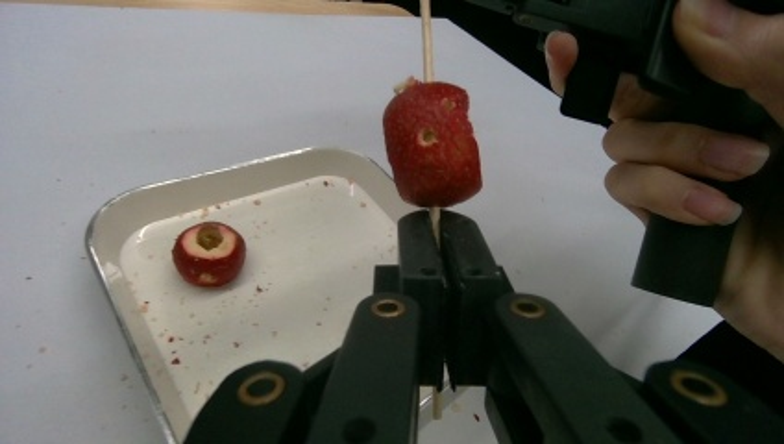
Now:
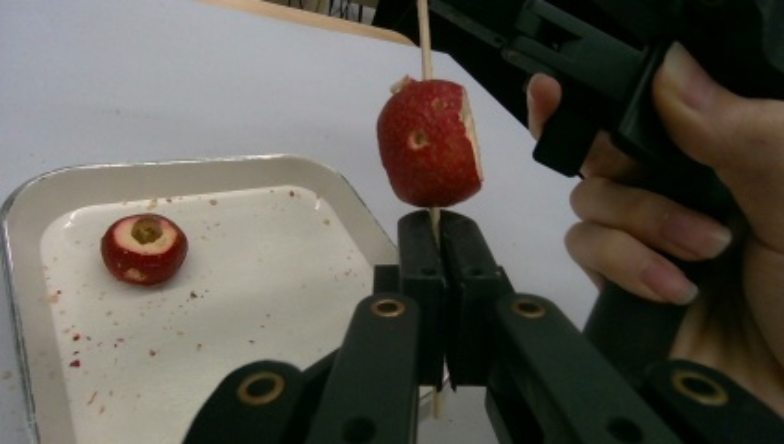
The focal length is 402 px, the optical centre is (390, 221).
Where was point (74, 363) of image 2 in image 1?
[175, 361]
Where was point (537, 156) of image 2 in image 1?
[563, 110]
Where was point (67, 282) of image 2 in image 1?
[150, 292]
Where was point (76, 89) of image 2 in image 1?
[112, 117]
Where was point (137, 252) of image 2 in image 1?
[206, 258]
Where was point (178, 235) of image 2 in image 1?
[237, 238]
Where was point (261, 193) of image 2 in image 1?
[298, 187]
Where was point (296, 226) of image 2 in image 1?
[336, 213]
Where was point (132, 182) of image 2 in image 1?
[183, 195]
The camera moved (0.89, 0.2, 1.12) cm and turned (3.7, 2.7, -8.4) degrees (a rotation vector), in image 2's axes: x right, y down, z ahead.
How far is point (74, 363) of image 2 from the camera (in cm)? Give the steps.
Same point in image 1: (175, 361)
Lens distortion: small
Corrected for the turn = (175, 361) rotated by (-3.7, -2.7, 8.4) degrees = (123, 359)
Shift in x = 123 − 74 = 49 px
Pixels from centre = 123 − 390 = -267 px
Depth = (focal length × move right − pixels from centre × move ahead) / shift = (402 × 0.89 − (-267) × 1.12) / 49 = (357.78 − (-299.04)) / 49 = 656.82 / 49 = 13.4 cm
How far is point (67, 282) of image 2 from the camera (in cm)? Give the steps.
Same point in image 1: (150, 292)
Lens distortion: small
Corrected for the turn = (150, 292) rotated by (-3.7, -2.7, 8.4) degrees = (111, 283)
Shift in x = 111 − 67 = 44 px
Pixels from centre = 111 − 390 = -279 px
Depth = (focal length × move right − pixels from centre × move ahead) / shift = (402 × 0.89 − (-279) × 1.12) / 44 = (357.78 − (-312.48)) / 44 = 670.26 / 44 = 15.2 cm
